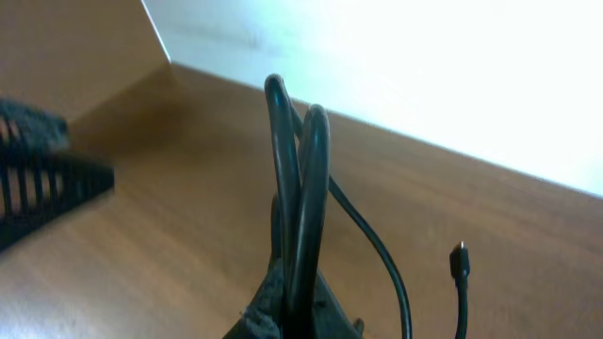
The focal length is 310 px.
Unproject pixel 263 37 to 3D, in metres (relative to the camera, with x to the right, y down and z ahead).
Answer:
(-0.082, -0.298, 0.695)

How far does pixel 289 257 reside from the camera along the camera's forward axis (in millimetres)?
75

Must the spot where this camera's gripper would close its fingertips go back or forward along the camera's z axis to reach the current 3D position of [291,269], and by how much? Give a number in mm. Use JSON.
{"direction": "back", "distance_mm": 22}

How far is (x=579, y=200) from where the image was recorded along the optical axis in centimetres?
49.1

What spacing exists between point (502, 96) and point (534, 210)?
19.1cm

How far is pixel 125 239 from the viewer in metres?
0.54

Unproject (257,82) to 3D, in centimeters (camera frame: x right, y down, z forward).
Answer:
(-11.0, -22.8, 81.3)

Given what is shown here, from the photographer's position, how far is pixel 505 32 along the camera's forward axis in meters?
0.42

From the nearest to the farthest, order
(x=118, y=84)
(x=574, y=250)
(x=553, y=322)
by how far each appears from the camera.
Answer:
(x=553, y=322) → (x=574, y=250) → (x=118, y=84)

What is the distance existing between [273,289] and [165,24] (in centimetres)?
101.1

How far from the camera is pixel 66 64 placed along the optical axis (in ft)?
2.54

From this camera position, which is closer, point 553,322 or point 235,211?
point 553,322

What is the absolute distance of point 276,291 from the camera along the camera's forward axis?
2.82 inches

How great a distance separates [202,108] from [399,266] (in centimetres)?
60.7

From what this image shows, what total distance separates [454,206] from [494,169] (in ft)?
0.40

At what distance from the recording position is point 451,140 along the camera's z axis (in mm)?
582

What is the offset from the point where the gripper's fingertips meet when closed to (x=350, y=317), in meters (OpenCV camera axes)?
(0.069, 0.168, 0.318)

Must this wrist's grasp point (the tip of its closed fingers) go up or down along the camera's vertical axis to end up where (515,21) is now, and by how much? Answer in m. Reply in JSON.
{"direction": "up", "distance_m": 0.231}

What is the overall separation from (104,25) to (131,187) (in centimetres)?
49.8

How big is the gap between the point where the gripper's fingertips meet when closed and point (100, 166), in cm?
10.7

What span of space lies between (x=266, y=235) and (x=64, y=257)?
35.9 cm

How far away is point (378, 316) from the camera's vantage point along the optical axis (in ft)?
1.34

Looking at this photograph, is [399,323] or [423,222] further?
[423,222]

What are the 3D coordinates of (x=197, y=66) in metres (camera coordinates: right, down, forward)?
(-0.311, -0.312, 0.934)

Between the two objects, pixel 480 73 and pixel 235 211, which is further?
pixel 235 211

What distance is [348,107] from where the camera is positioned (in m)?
0.68

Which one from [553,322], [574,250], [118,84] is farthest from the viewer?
[118,84]
